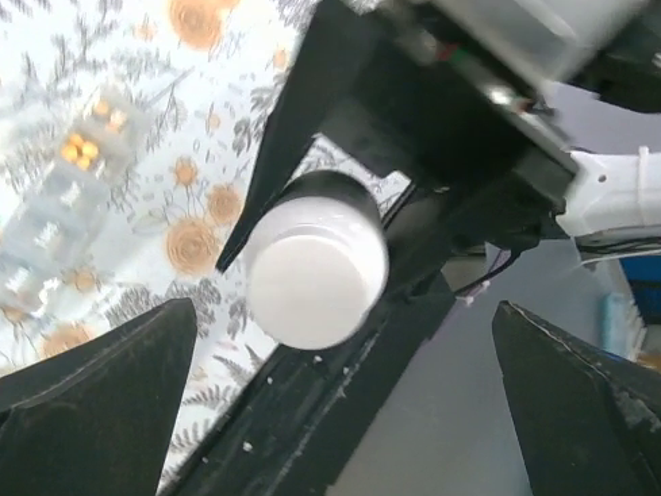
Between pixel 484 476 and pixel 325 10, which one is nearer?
pixel 325 10

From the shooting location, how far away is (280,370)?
1.433ft

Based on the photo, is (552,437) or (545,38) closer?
(552,437)

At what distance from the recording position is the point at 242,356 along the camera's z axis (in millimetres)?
411

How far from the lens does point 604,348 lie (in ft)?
2.711

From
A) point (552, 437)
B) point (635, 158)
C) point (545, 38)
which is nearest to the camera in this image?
point (552, 437)

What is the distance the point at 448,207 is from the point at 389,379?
34.7 centimetres

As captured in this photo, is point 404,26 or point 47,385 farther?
point 404,26

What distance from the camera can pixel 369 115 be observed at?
20.8 centimetres

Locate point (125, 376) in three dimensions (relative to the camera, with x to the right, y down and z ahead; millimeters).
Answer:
(-40, 25, 104)

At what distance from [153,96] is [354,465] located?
0.353m

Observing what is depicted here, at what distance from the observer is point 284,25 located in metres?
0.455

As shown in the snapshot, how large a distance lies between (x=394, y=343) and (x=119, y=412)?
436mm

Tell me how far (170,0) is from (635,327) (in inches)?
35.95

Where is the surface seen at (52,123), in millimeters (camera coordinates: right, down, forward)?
(-173, -77, 333)

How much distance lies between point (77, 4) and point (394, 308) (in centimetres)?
36.0

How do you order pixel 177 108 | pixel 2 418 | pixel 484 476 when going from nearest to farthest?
pixel 2 418 → pixel 177 108 → pixel 484 476

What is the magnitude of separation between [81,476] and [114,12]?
353 millimetres

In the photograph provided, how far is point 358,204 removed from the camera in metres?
0.195

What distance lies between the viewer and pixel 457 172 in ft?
0.667

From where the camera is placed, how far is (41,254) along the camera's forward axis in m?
0.305

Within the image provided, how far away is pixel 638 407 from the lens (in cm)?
7.5

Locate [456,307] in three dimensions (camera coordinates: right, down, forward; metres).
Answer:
(0.141, 0.067, 0.590)
